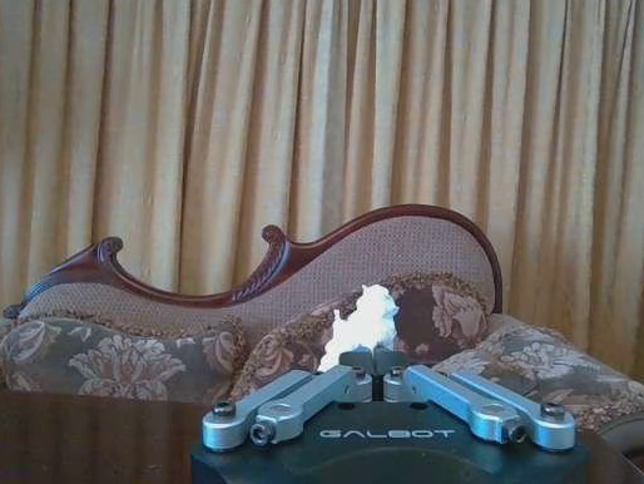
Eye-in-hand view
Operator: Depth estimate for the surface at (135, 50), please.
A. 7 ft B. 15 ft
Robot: A.
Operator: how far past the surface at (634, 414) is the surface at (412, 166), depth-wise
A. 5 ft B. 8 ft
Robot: A.
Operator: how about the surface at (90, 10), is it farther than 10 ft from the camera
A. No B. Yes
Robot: A.
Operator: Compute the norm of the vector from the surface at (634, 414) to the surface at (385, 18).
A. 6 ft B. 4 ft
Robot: A.
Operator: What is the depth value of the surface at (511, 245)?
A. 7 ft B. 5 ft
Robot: A.
